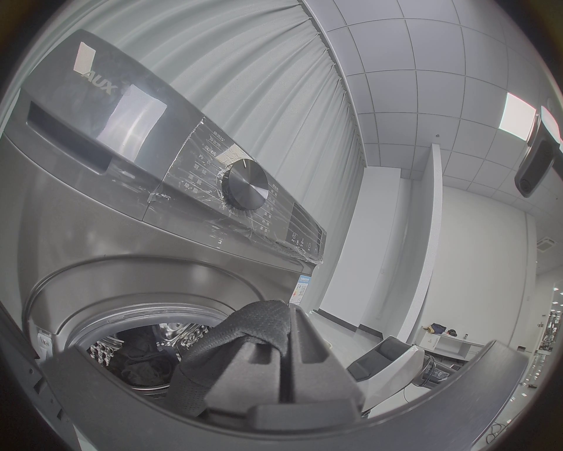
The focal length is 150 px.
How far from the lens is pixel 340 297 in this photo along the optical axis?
2235 mm

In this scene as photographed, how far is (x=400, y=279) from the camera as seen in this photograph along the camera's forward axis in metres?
1.975

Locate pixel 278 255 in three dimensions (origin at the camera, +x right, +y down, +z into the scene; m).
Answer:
(-0.005, 0.050, 0.256)

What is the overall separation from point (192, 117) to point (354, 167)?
8.639 ft

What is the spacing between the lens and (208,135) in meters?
0.135

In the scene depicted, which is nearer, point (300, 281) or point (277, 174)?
point (300, 281)

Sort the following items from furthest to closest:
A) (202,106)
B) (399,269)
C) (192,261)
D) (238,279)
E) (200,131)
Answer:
(399,269)
(202,106)
(238,279)
(192,261)
(200,131)

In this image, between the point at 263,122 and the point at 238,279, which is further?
the point at 263,122

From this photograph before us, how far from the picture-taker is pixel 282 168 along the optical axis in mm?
983

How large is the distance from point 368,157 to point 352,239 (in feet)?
5.336

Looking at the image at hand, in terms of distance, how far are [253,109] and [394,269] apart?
2.778m

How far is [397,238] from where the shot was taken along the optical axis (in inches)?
86.92

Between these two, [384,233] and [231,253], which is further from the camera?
[384,233]

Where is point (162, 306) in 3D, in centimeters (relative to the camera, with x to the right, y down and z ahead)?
(-13.8, 9.4, 13.6)

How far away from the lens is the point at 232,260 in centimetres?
19.0

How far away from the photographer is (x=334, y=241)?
82.87 inches

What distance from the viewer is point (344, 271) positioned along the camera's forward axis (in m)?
2.349

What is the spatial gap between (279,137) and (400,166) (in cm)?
270.4

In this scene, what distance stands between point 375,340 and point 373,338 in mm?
81

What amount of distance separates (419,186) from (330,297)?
267.4 cm

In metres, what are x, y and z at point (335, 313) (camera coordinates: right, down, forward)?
(0.870, 1.424, 2.179)

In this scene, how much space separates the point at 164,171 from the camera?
10.5 centimetres

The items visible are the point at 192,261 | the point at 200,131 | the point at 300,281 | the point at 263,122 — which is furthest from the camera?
the point at 263,122
